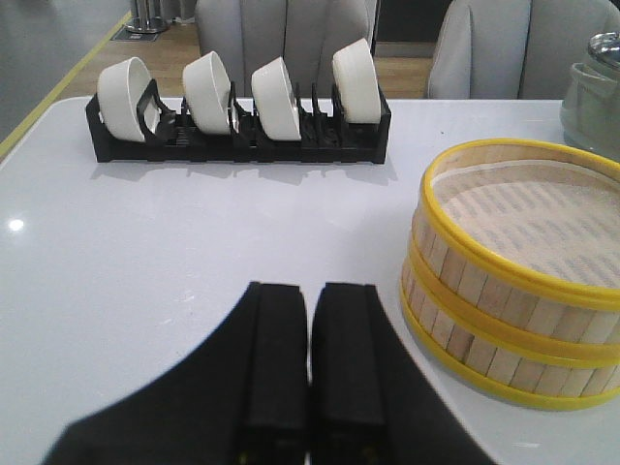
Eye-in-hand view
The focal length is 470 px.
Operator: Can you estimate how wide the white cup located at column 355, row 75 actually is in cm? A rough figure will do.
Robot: 5 cm.
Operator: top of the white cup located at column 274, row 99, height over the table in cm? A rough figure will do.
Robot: 12 cm.
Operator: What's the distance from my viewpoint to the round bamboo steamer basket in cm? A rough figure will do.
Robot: 33 cm.
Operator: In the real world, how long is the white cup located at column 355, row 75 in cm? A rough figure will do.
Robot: 11 cm.
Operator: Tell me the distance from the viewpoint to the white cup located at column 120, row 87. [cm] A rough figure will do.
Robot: 62 cm.
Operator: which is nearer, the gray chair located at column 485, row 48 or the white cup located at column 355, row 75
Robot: The white cup.
